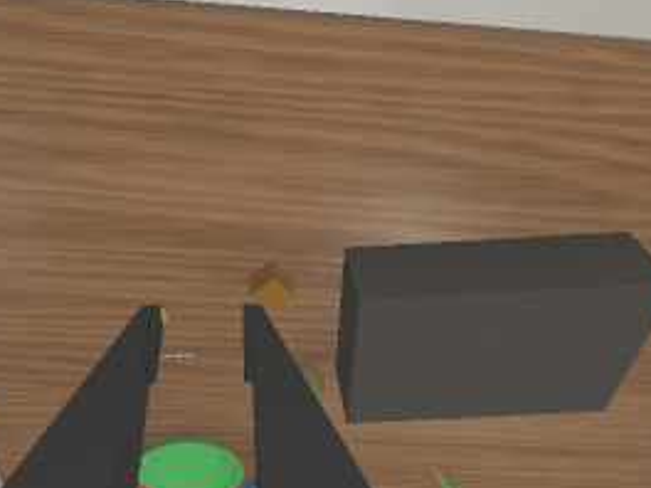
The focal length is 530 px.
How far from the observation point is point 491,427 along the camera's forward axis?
0.621 meters

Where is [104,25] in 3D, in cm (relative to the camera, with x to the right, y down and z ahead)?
(-13.6, -13.3, 31.5)

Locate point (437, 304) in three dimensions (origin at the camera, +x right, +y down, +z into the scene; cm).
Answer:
(7.7, 4.5, 40.2)

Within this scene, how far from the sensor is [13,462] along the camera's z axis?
559mm

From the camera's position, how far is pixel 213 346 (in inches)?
19.26

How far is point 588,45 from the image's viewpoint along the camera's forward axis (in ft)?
1.232

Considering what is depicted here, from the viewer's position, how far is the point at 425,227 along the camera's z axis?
0.442 m

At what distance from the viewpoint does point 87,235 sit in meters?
0.398

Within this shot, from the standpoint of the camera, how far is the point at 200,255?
425mm

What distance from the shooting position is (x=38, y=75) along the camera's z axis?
0.324 m
